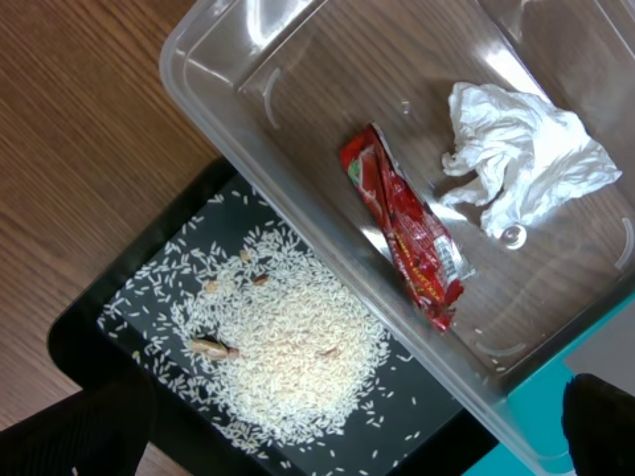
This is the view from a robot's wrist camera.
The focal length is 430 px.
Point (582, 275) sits 12.0 in from the camera.
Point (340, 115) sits 11.6 in from the camera.
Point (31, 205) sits 12.4 in from the camera.
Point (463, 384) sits 9.0 in from the camera.
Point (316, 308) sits 12.5 in from the camera.
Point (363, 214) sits 12.0 in from the camera.
